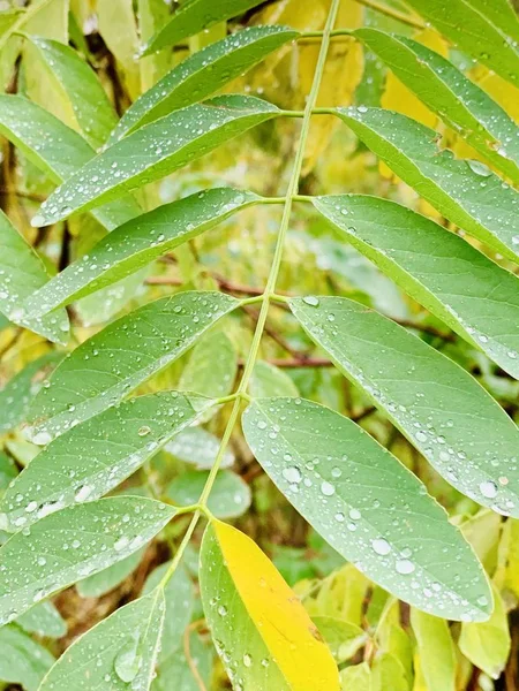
how long is the green leaflet located at (155, 153) actually, not in the image
Give it in mm. Leave out the unit. -> 41
